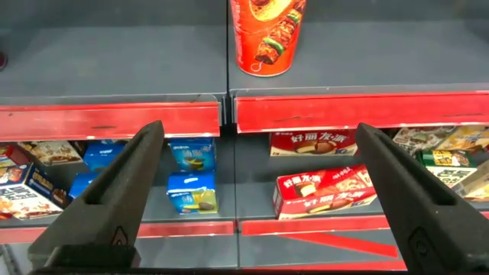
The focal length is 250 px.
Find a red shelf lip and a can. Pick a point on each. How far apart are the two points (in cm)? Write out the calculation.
Red shelf lip: pixel (95, 121), depth ≈ 27.5 cm
Can: pixel (267, 19), depth ≈ 23.9 cm
Difference across the image ≈ 20.9 cm
Depth difference = 27.5 - 23.9 = 3.6 cm
Straight-line distance = √(difference across the image² + depth difference²) = √(20.9² + 3.6²) = 21.2 cm
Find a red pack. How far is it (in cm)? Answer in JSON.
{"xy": [323, 191], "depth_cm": 52.4}
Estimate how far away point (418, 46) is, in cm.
33.0
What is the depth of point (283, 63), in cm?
28.5
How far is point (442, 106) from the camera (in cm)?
29.6
